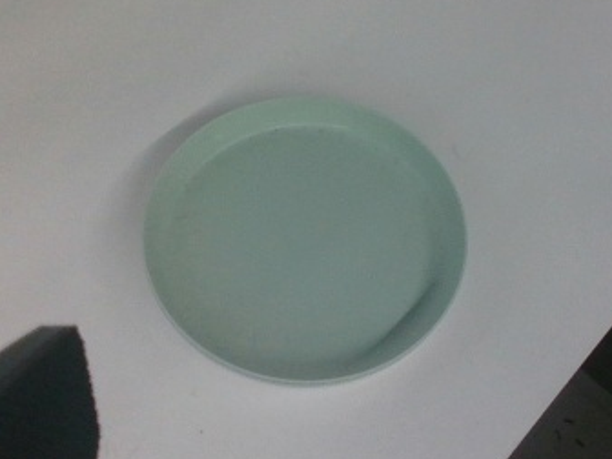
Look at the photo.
<question>Please report the distance between the fingertips and the pale green bowl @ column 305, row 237. In cm, please. Digits only.</question>
<answer>38.5</answer>
